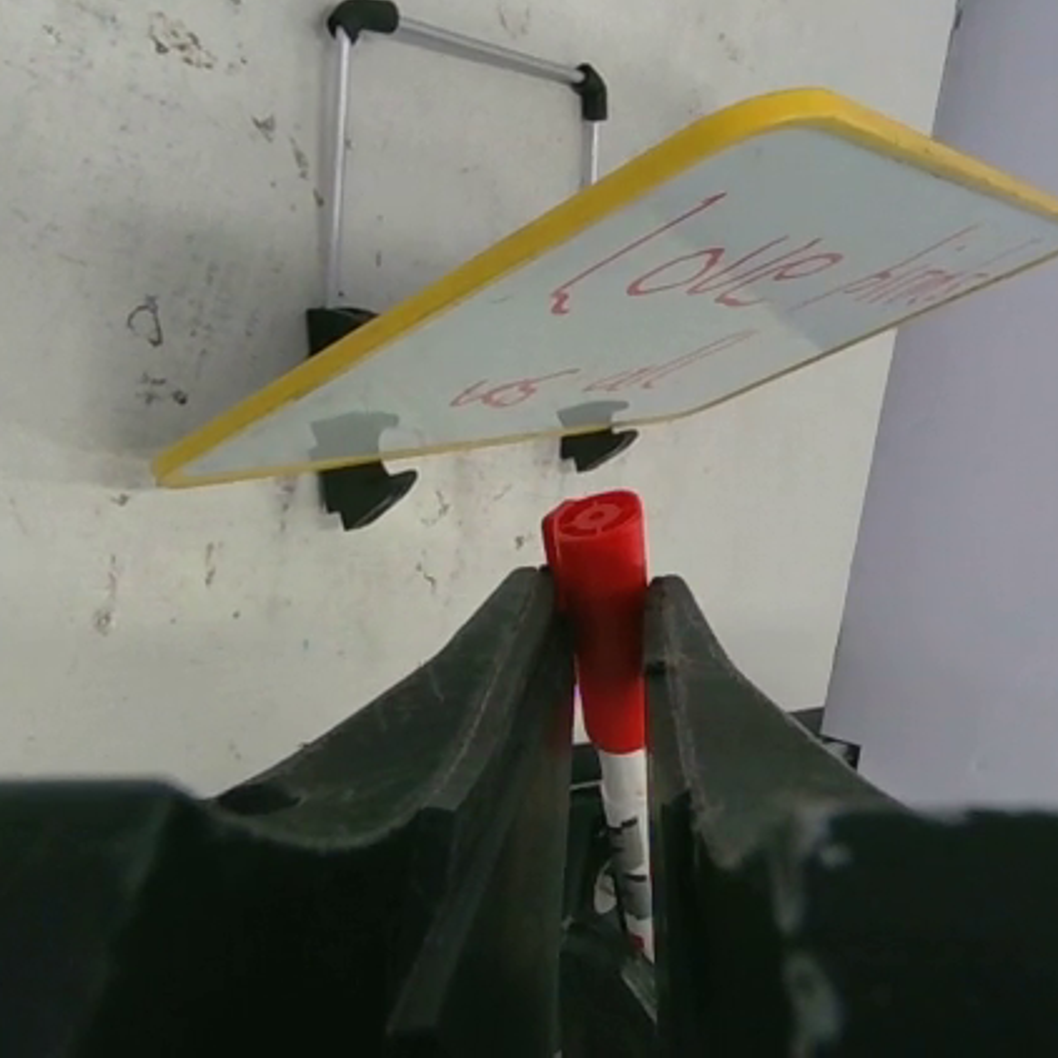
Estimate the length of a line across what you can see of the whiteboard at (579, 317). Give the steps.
Actual size: about 22.2 cm
Edge pixels: (191, 485), (957, 154)
Size in the image = sqrt((957 - 191)^2 + (485 - 154)^2) = 834 px
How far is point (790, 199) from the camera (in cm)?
23.6
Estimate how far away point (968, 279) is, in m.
0.42
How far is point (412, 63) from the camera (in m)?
0.38
